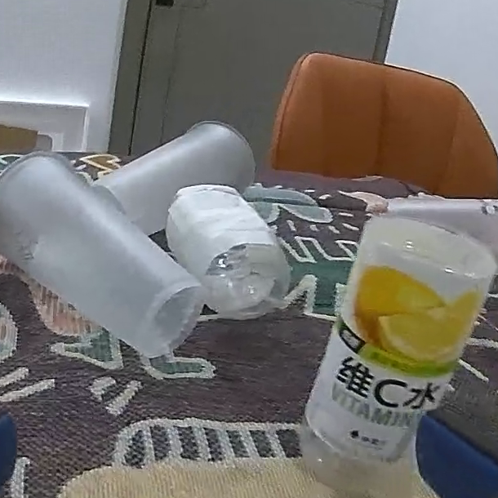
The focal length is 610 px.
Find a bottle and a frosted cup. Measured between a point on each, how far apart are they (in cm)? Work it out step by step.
Bottle: at (419, 279), depth ≈ 23.5 cm
Frosted cup: at (46, 220), depth ≈ 37.4 cm
Gap across the image ≈ 19.2 cm
Depth gap = 37.4 − 23.5 = 13.9 cm
Total distance = √(gap across the image² + depth gap²) = √(19.2² + 13.9²) = 23.7 cm
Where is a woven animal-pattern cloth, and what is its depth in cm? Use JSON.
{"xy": [169, 464], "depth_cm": 28.1}
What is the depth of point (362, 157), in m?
1.04
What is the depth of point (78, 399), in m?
0.31
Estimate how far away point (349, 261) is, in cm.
54.3
